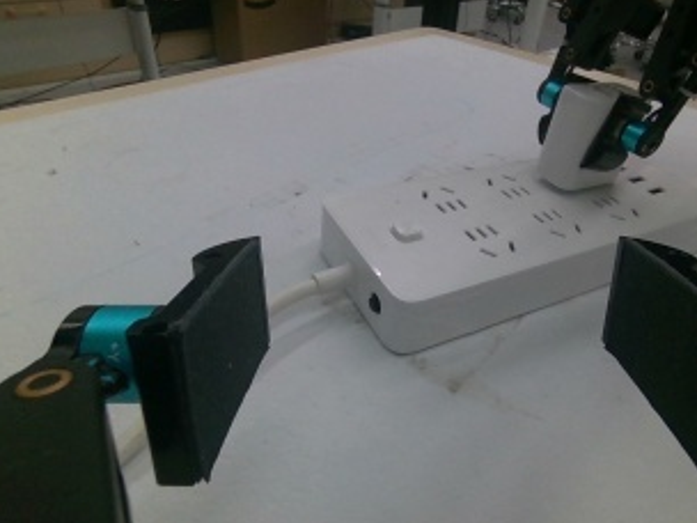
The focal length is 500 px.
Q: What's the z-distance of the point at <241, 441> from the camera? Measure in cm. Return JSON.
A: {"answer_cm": 17.3}
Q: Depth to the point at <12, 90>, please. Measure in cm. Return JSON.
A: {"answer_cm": 210.8}
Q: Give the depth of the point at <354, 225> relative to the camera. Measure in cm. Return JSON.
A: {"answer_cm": 22.7}
